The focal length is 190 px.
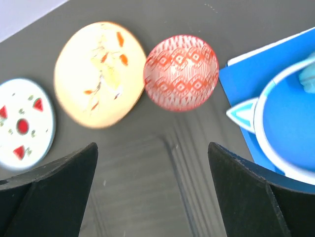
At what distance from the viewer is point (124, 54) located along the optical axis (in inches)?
14.57

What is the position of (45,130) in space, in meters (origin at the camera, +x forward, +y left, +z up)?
(0.423, 0.249, -0.023)

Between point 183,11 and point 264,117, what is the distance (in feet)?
0.774

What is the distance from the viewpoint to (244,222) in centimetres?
9.0

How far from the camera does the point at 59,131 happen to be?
42.4 cm

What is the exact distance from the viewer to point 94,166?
14.2 cm

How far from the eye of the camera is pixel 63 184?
0.093 meters

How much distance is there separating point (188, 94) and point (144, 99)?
8.6cm

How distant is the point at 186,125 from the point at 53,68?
0.323 meters

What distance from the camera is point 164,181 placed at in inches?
14.15

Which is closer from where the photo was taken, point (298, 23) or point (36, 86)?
point (298, 23)

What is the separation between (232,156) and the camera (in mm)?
112

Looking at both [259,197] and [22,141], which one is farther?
[22,141]

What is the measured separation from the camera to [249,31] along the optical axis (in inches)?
12.71

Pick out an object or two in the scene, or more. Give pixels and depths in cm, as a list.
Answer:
- red-patterned small bowl [181,73]: 34.4 cm

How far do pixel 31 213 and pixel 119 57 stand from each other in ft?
1.130

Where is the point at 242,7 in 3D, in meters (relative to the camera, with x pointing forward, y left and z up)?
(0.326, -0.146, 0.193)

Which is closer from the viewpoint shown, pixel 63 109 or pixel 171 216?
pixel 171 216
